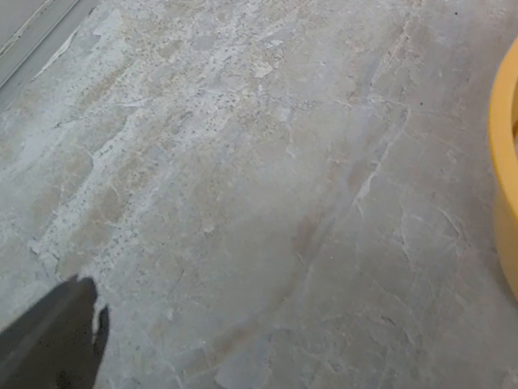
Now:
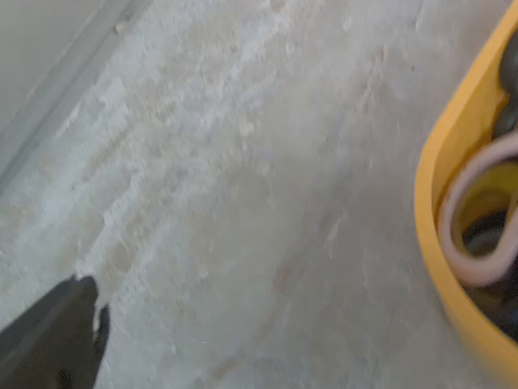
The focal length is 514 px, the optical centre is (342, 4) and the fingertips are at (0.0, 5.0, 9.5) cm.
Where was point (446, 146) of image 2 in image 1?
out of view
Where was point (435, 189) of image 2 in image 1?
[512, 132]
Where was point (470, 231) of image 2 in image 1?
out of view
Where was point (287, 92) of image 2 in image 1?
[310, 32]
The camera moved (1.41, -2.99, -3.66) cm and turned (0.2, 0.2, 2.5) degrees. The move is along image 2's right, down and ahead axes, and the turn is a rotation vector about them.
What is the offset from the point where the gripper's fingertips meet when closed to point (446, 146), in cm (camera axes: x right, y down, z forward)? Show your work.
In image 1: out of view, so can't triangulate
Depth: about 18.0 cm
Right of the camera: about 3.7 cm
Down from the camera: about 4.6 cm
From the fingertips = (right, down, depth) - fingertips = (3.7, 4.6, 18.0) - (0.0, 5.0, 9.5) = (3.7, -0.4, 8.5) cm
Between the fingers? no
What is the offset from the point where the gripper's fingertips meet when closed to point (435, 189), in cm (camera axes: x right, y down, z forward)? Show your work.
In image 1: (512, 132)
Lens distortion: small
With the camera's turn undone = (512, 132) rotated by (-0.2, -0.2, -2.5) degrees = (516, 126)
Parallax in x = 516 - 435 = 81 px
Pixels from centre = 516 - 342 = 174 px
Depth = (focal length * move right - pixels from centre * move ahead) / parallax = (514 * 1.41 - 174 * (-3.66)) / 81 = (724.74 - (-636.84)) / 81 = 1361.58 / 81 = 16.8 cm
Right of the camera: about 3.1 cm
Down from the camera: about 5.6 cm
From the fingertips = (right, down, depth) - fingertips = (3.1, 5.6, 16.8) - (0.0, 5.0, 9.5) = (3.1, 0.6, 7.3) cm
Between the fingers? no
